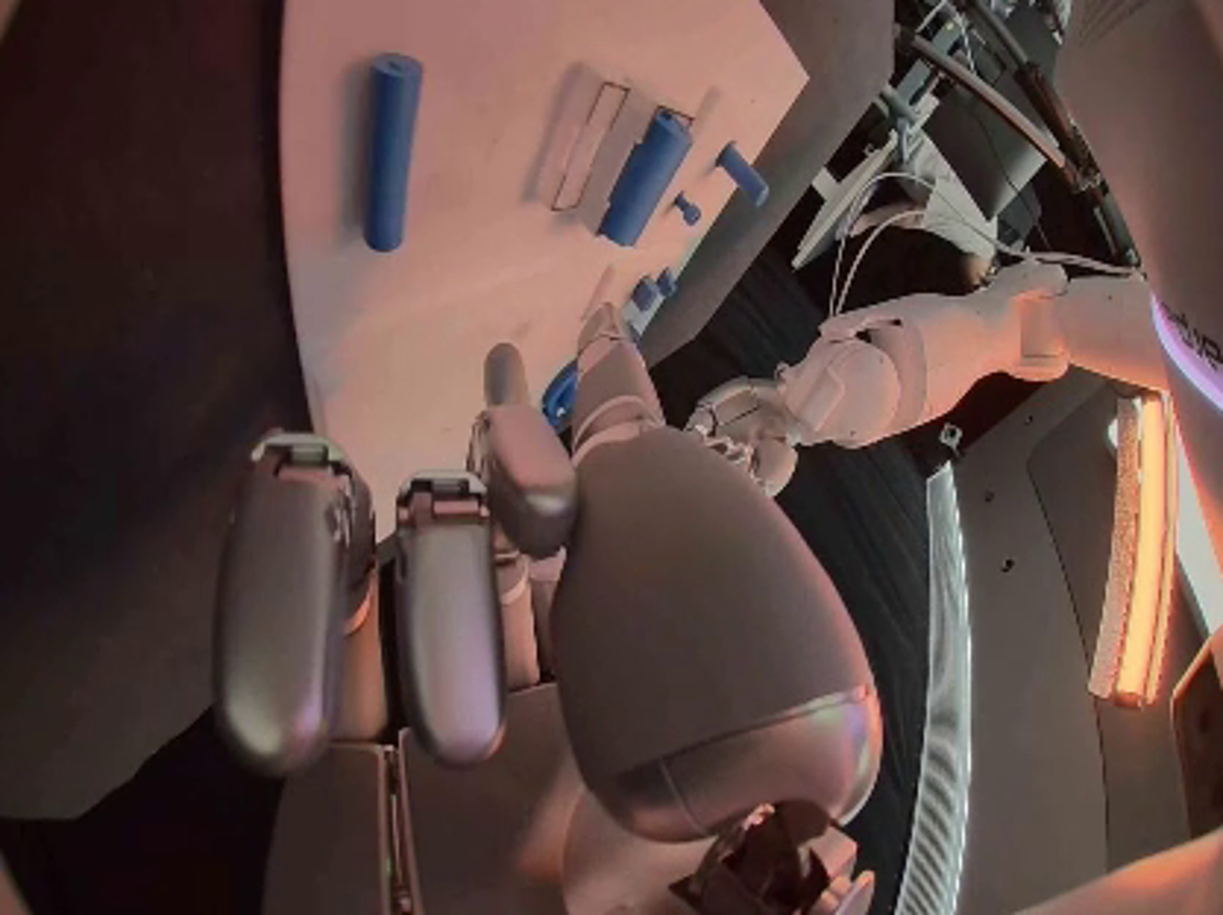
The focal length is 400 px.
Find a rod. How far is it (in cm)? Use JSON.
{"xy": [391, 145], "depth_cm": 8.9}
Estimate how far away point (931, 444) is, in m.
2.389
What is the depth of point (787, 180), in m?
0.471
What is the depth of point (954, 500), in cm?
220.3
